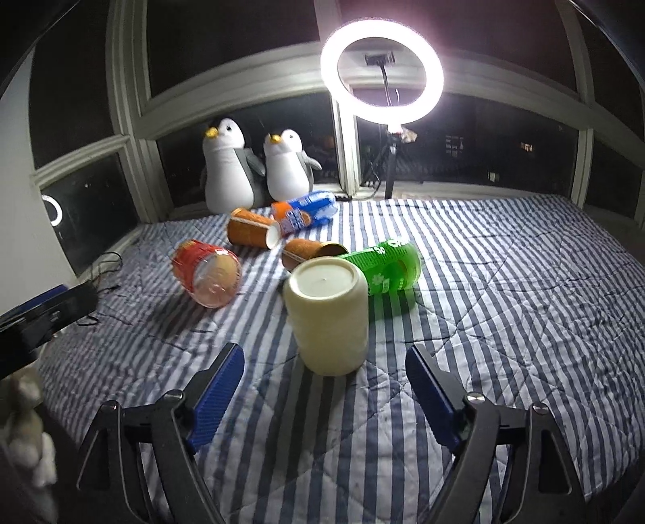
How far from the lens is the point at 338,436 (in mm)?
188

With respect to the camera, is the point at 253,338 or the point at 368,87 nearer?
the point at 253,338

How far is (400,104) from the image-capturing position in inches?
18.70

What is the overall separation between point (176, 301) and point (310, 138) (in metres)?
0.586

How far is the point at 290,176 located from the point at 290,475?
63.9 cm

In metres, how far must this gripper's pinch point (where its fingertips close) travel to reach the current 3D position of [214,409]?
0.067

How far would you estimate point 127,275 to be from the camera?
47.7 cm

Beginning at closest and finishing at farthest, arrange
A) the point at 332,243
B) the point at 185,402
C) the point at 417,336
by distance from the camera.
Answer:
1. the point at 185,402
2. the point at 417,336
3. the point at 332,243

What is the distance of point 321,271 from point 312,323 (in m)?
0.048

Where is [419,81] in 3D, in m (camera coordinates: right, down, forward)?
(0.247, -0.510, 0.453)

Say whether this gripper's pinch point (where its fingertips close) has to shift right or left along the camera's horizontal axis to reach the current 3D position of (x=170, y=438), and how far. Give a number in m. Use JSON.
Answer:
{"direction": "left", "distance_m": 0.046}

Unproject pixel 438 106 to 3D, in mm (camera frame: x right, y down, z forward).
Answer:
(337, -507, 542)

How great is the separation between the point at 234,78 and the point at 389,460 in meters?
0.855

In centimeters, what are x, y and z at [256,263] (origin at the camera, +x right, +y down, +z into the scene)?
(-12.1, -2.9, 43.4)

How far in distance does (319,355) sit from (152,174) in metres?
0.942

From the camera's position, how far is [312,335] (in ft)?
0.688

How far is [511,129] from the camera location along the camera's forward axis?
1.713 ft

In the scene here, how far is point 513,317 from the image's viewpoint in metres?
0.256

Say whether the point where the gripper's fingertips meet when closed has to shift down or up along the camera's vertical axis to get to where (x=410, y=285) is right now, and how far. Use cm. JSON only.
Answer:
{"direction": "up", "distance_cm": 2.9}

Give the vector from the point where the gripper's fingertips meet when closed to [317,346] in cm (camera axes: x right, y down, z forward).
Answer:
(-0.7, 2.4, 8.8)

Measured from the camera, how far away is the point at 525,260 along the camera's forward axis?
339 millimetres

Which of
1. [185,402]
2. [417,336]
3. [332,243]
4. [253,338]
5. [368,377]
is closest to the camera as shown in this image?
[185,402]

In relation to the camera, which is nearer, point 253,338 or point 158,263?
point 253,338

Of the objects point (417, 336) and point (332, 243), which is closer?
point (417, 336)

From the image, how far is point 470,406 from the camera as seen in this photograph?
0.065 meters

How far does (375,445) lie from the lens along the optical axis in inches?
6.93

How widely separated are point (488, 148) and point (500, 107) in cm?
16.0
